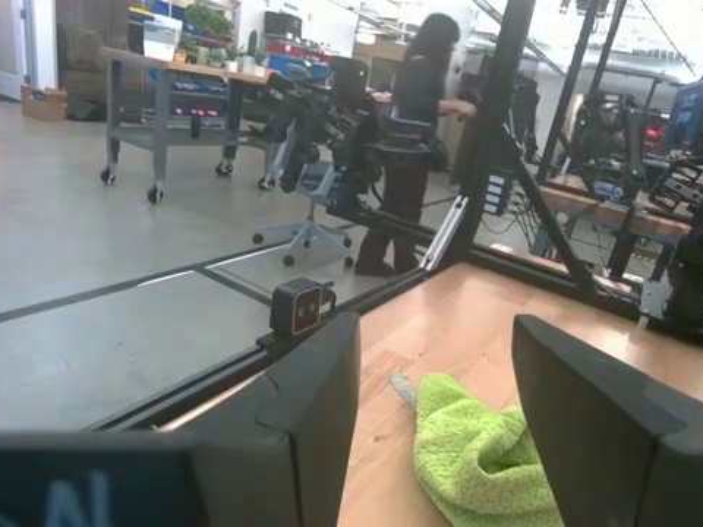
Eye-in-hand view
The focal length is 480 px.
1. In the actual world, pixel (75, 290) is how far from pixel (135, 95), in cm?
248 cm
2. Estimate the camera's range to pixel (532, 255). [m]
0.86 m
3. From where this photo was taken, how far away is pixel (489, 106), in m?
0.74 m
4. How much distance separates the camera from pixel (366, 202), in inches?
38 in
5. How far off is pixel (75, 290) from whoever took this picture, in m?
2.26 m
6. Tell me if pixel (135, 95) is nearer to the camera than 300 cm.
no
